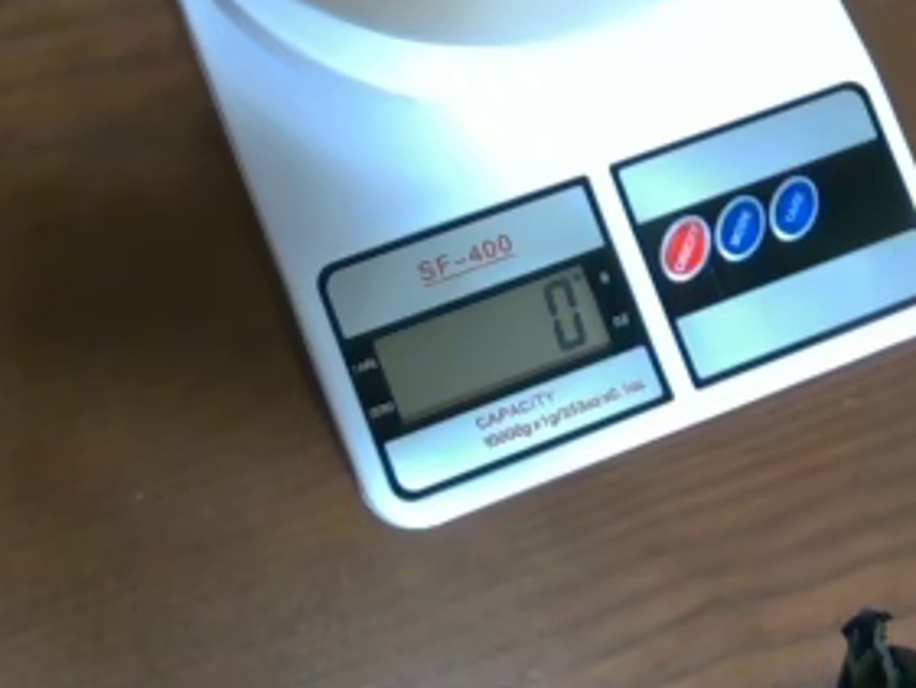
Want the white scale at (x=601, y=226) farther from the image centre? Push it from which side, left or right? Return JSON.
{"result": "left"}
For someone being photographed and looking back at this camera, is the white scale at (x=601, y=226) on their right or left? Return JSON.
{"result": "left"}
